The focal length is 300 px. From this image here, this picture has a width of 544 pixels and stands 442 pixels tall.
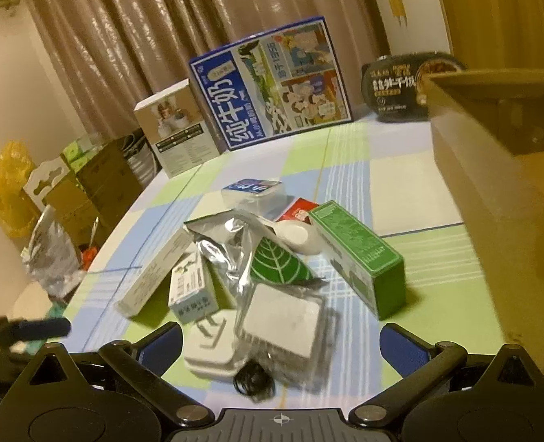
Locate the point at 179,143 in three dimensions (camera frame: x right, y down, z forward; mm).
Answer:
(-199, -170, 626)

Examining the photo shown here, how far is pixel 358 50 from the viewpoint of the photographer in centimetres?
119.2

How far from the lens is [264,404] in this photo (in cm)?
20.2

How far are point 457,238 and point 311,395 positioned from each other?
204mm

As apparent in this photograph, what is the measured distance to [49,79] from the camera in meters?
1.458

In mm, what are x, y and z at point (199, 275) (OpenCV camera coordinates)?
(-69, 51, 284)

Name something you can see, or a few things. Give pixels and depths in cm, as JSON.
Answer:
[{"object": "black coil", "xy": [253, 381], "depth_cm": 20.5}, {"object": "white square", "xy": [282, 328], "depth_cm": 20.9}]

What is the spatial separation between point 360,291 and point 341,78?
1.421 ft

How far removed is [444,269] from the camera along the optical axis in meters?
0.244

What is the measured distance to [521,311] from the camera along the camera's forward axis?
0.439 feet

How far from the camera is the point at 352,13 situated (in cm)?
108.7

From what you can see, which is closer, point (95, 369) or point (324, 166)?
point (95, 369)

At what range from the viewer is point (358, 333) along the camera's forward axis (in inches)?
8.93

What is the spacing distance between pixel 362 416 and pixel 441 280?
0.227 metres

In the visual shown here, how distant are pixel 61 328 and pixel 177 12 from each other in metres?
1.506

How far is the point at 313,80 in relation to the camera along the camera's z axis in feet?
1.740

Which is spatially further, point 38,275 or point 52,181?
point 52,181

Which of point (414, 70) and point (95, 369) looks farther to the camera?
point (414, 70)
